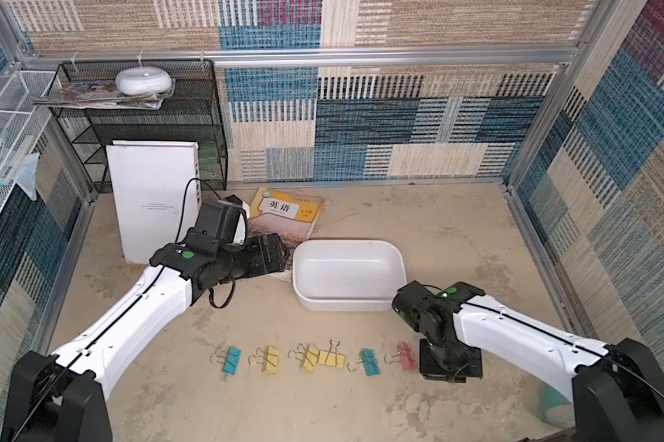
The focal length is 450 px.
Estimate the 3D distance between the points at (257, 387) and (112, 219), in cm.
46.2
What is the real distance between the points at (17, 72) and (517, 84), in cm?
110.0
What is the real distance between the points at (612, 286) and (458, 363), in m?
0.434
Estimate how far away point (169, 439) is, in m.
0.824
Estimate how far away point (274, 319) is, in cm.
98.0
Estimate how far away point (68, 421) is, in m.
0.421
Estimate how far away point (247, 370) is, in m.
0.902
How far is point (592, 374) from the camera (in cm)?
45.1
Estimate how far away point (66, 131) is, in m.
1.102
